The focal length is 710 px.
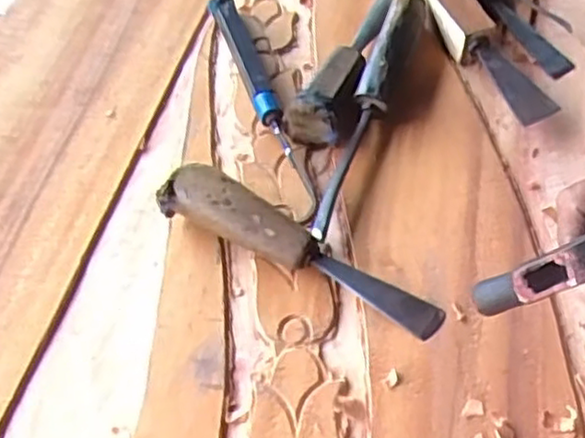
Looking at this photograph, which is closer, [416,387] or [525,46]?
[416,387]

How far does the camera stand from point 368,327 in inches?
18.24

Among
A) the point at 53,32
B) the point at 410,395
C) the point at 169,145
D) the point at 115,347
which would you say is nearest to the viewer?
the point at 410,395

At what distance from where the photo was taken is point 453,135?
54.1 centimetres

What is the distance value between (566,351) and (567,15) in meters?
0.323

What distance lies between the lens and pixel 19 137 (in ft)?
1.926

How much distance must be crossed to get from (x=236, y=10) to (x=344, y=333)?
314 mm

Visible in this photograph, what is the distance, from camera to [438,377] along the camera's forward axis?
1.432ft

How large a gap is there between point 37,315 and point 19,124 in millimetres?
174

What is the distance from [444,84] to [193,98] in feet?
0.679

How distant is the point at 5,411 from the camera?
0.465m

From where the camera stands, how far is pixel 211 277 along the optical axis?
49.9 cm

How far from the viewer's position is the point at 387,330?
461 millimetres

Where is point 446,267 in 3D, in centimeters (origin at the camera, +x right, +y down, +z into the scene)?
(10.6, 3.3, 47.8)

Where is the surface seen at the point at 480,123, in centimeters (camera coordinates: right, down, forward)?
(14.9, -7.6, 54.7)

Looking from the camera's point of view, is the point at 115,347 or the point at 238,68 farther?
the point at 238,68

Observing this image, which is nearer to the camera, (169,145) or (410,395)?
(410,395)

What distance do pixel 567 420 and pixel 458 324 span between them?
0.089m

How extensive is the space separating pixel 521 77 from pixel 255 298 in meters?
0.274

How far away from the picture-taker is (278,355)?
0.463 m

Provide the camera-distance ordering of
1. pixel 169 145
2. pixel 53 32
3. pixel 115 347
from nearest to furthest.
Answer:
pixel 115 347, pixel 169 145, pixel 53 32

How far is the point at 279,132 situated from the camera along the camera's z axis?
550 millimetres

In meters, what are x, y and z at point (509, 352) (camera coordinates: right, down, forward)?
(0.138, 0.086, 0.438)
